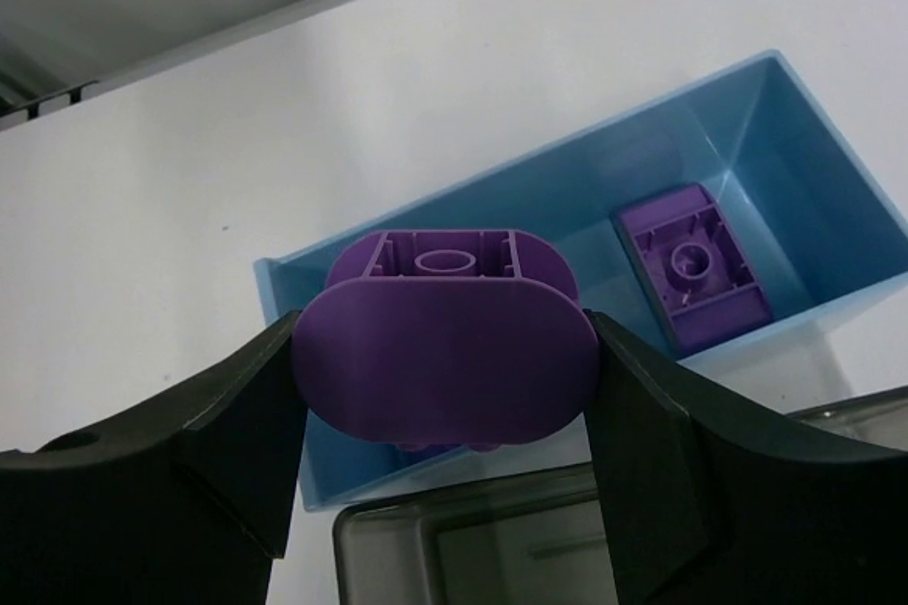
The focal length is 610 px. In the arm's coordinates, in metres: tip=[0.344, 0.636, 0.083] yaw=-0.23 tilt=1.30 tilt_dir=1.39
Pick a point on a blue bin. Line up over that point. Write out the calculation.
Blue bin: at (826, 241)
Going straight down, the gripper lands at: (445, 328)
Error right in the picture ≈ 0.109 m
Error up in the picture ≈ 0.033 m
Picture right, in the arm's axes = (cos(yaw), sin(yaw)) = (cos(-0.23), sin(-0.23)) = (0.974, -0.228)
Picture up, in the arm's axes = (-sin(yaw), cos(yaw)) = (0.228, 0.974)
Move = error right * picture right + error up * picture up = 0.109 * (0.974, -0.228) + 0.033 * (0.228, 0.974) = (0.114, 0.007) m
Target = tip + move = (0.344, 0.636) + (0.114, 0.007) = (0.458, 0.643) m
Distance to move = sqrt(0.114^2 + 0.007^2) = 0.114 m
Lined up already (within 0.02 m)? 0.114 >= 0.02, so no
